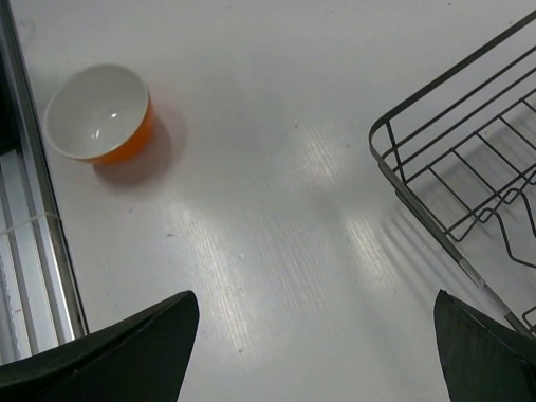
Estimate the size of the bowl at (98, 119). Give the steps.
Actual span ≈ 11.8 cm
Opposite edges: (44, 113), (152, 113)
Apparent span = 152 - 44 = 108 px
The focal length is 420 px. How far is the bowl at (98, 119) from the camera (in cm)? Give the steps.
Depth = focal length * actual span / apparent span = 420 * 11.8 / 108 = 45.9 cm
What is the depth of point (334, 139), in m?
0.444
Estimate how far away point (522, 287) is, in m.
0.371
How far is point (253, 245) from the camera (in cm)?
41.9
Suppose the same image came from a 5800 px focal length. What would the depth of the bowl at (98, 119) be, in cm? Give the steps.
Depth = focal length * actual span / apparent span = 5800 * 11.8 / 108 = 633.7 cm
